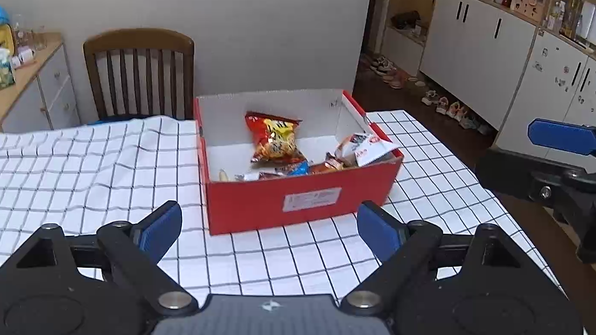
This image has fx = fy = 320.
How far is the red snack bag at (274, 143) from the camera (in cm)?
55.5
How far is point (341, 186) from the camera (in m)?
0.422
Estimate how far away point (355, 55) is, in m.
1.439
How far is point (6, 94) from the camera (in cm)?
64.5
